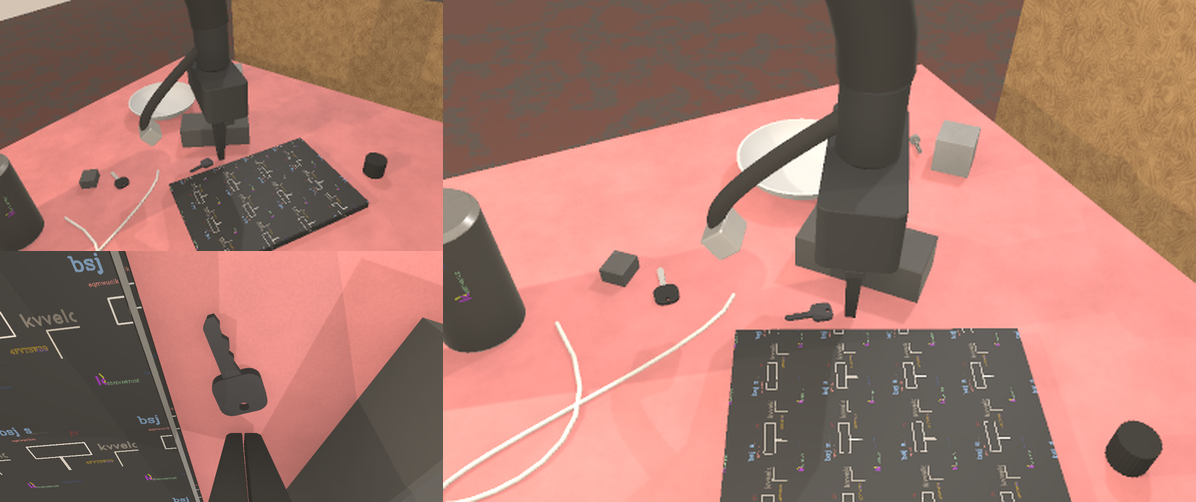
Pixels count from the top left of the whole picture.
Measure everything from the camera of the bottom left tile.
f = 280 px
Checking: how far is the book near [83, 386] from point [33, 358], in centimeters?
1.6 centimeters
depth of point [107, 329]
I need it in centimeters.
7.7 centimeters
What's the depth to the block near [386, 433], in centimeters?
8.8 centimeters
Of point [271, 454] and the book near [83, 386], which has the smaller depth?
The book near [83, 386]
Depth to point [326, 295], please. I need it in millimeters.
82 millimeters
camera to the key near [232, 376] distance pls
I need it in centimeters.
9.7 centimeters
